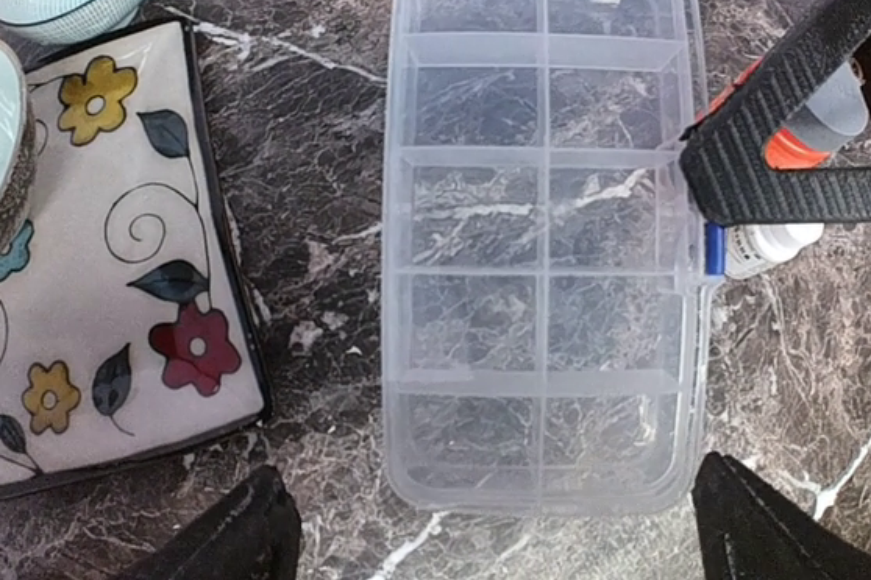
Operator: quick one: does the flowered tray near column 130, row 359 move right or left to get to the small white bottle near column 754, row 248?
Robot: right
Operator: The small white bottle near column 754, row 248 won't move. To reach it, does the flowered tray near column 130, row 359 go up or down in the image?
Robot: up
